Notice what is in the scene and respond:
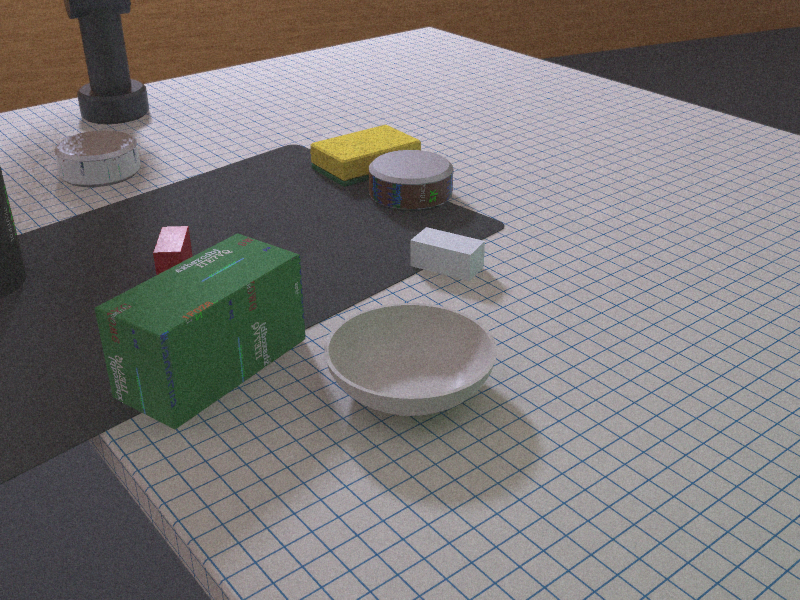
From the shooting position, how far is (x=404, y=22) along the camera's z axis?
3852 millimetres

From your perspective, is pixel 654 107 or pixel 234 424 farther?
pixel 654 107

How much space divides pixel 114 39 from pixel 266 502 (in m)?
0.745

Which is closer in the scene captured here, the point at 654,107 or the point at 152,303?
the point at 152,303

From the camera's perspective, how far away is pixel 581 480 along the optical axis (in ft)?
1.794

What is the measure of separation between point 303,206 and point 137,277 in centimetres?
19.5

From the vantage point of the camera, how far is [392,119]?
44.07 inches

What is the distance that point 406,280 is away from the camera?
0.763 metres

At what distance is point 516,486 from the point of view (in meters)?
0.542

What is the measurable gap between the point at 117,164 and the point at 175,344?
435mm

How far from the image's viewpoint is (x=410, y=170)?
88.1cm

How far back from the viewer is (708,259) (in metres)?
0.795

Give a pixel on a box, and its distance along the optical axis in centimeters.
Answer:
[202, 328], 58.0 centimeters

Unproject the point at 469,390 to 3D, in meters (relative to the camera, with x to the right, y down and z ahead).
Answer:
(0.045, 0.058, 0.576)

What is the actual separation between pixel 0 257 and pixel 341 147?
369 millimetres

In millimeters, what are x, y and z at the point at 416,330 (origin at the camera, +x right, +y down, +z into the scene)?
(12, 23, 663)

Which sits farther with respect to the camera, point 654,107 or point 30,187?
point 654,107

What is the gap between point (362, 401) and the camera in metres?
0.580

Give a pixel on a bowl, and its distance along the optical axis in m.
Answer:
[410,357], 0.655 m
